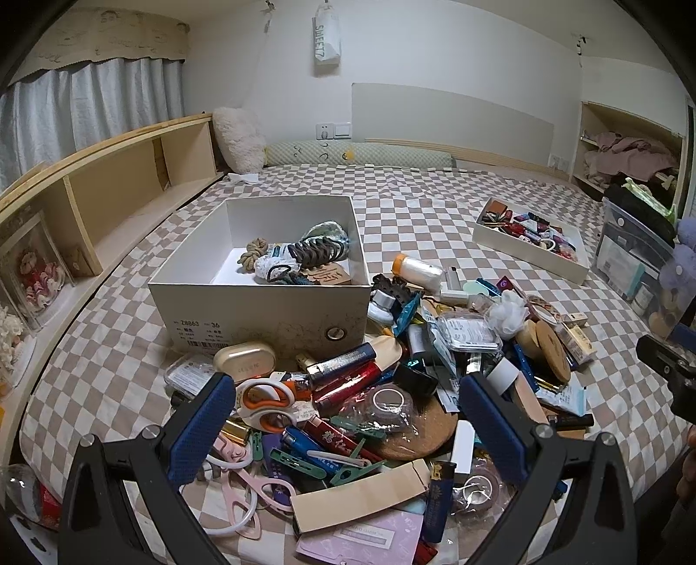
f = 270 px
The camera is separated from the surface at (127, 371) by 27.3 centimeters.
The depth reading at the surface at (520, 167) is 113.1 centimeters.
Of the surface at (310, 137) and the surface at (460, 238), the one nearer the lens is the surface at (460, 238).
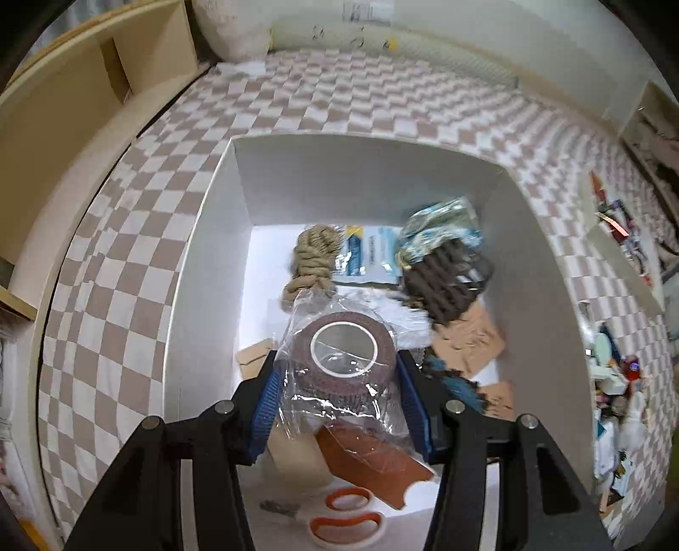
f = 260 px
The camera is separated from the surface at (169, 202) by 27.2 centimeters.
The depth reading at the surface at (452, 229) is 24.8 centimeters.
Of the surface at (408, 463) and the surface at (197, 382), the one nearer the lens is the surface at (197, 382).
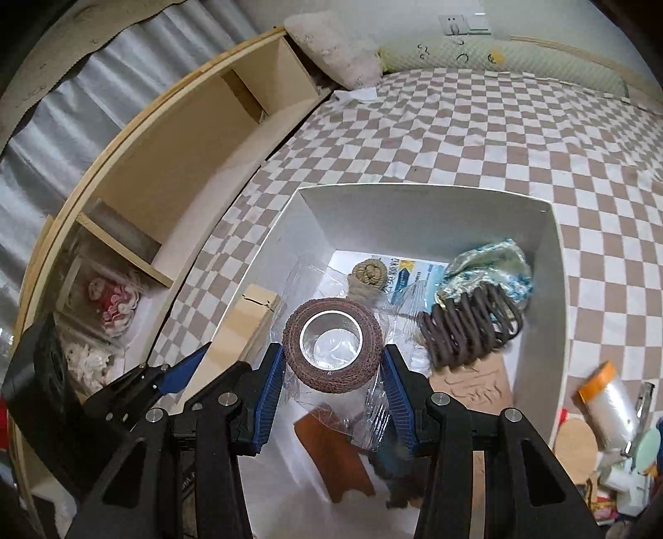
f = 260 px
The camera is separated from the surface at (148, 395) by 13.8 centimeters.
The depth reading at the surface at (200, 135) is 61.0 centimeters.
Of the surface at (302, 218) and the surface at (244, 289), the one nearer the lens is the surface at (244, 289).
